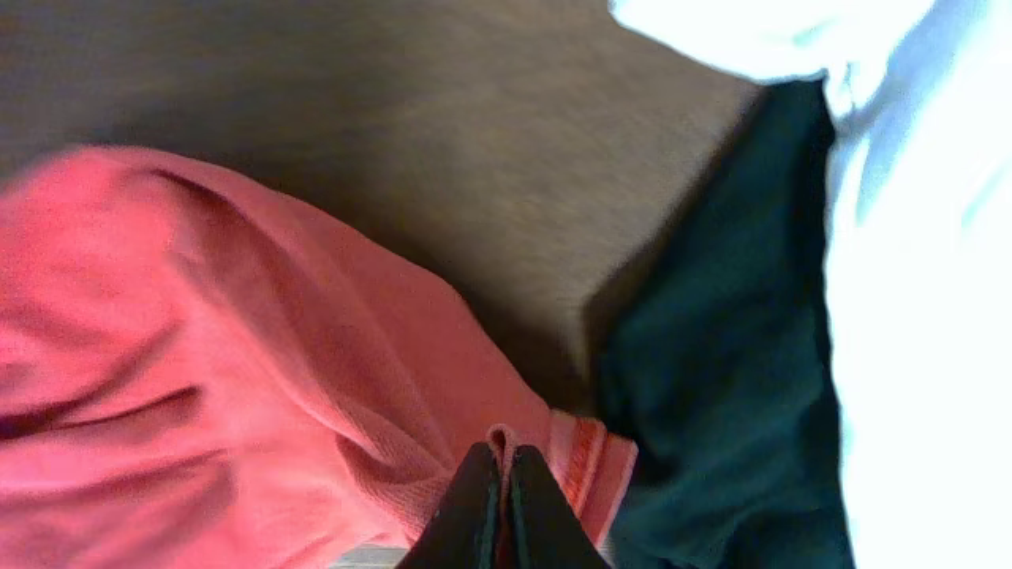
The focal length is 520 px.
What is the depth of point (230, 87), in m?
0.206
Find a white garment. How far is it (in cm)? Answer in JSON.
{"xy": [911, 56], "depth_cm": 14.8}
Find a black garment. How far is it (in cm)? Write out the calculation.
Location: (718, 395)
Endpoints: (611, 335), (826, 325)
Apparent span = sqrt((826 - 611)^2 + (335 - 325)^2) = 215 px
Actual span ≈ 7.0 cm
Distance from the camera = focal length * actual span / apparent span = 520 * 7.0 / 215 = 16.9 cm
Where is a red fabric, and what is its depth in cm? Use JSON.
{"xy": [244, 457], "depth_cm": 21.4}
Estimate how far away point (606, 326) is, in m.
0.196
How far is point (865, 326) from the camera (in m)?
0.157
